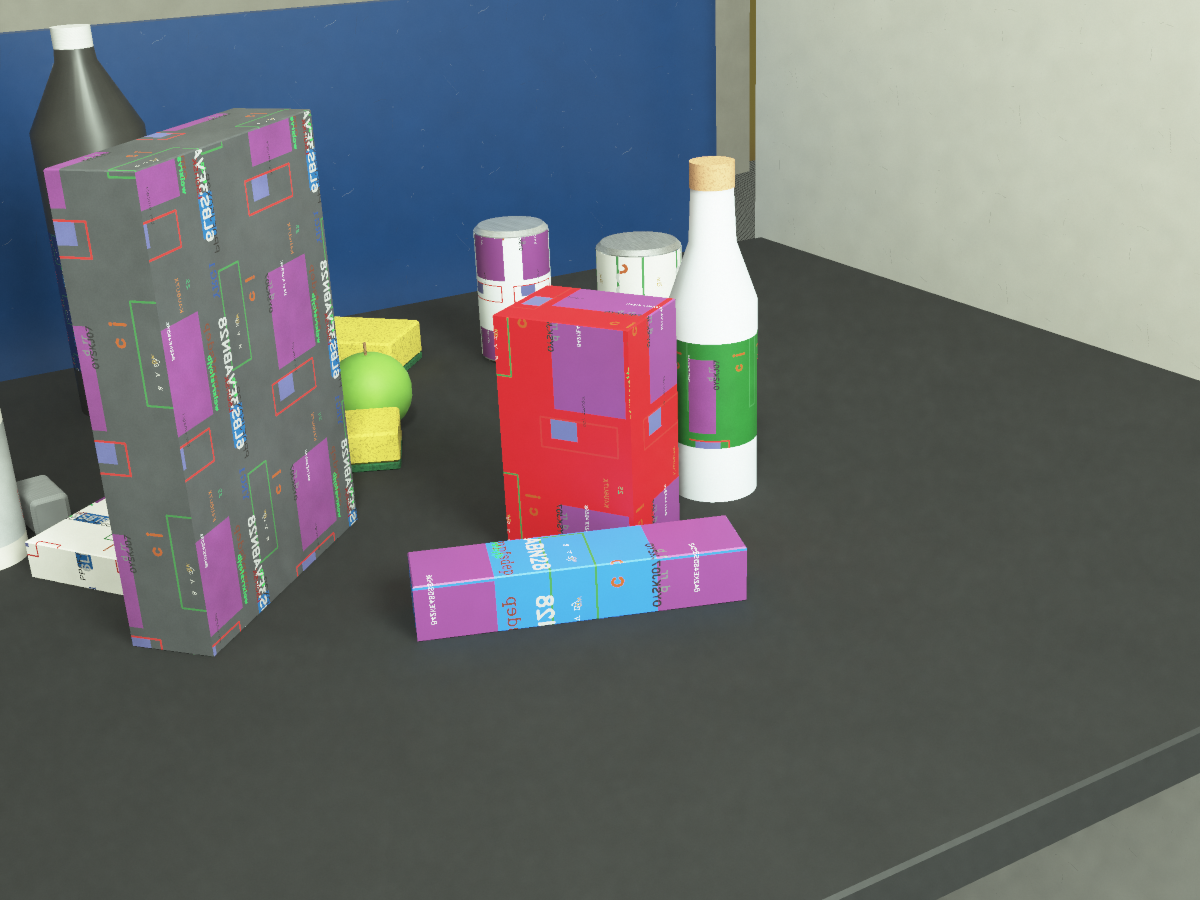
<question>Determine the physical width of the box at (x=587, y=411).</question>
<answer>Roughly 4.4 inches</answer>
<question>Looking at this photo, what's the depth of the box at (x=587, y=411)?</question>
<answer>Roughly 33.8 inches</answer>
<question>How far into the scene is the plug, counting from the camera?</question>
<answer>Roughly 38.0 inches</answer>
